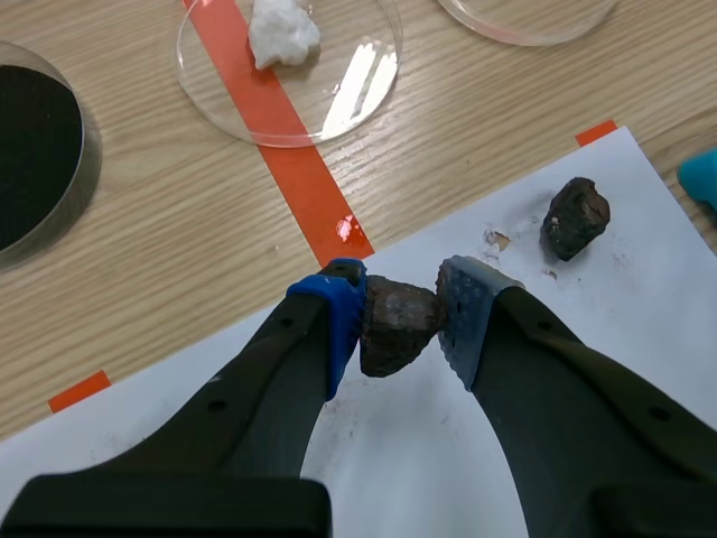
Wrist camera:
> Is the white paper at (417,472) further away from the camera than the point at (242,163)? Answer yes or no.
no
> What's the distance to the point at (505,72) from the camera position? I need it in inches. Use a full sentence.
The camera sees the point at (505,72) at a depth of 7.2 inches.
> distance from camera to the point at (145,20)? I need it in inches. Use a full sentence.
The point at (145,20) is at a depth of 7.1 inches.
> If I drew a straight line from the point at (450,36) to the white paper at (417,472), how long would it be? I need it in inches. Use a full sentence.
A straight line from the point at (450,36) to the white paper at (417,472) would be 6.8 inches long.
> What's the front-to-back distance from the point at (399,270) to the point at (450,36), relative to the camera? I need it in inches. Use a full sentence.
Subtracting the depth of the point at (399,270) from that of the point at (450,36) gives 1.0 inches.
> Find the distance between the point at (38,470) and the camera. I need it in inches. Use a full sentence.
The point at (38,470) appears at a camera distance of 5.5 inches.
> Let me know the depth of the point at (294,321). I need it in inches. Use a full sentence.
The distance between the camera and the point at (294,321) comes out to 3.8 inches.
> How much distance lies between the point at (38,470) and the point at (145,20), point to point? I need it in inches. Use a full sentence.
Measured point to point, the point at (38,470) and the point at (145,20) are 6.8 inches apart.
